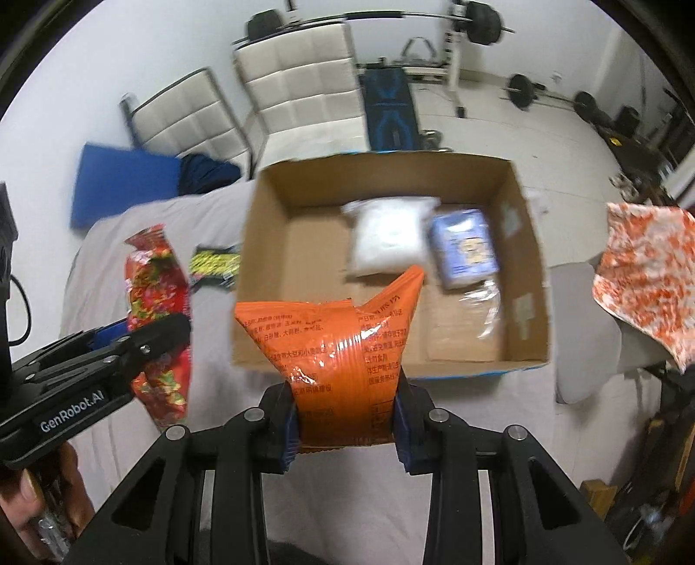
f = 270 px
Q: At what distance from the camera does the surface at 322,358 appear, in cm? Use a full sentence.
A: The range from the camera to the surface at 322,358 is 9cm.
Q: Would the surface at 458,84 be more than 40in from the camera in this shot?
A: yes
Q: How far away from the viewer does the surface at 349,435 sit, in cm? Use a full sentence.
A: Along the camera's viewing axis, the surface at 349,435 is 9cm out.
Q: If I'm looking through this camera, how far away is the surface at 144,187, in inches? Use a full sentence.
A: In this image, the depth of the surface at 144,187 is roughly 28in.
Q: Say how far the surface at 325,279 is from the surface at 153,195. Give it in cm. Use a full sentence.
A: The vector from the surface at 325,279 to the surface at 153,195 has a length of 83cm.
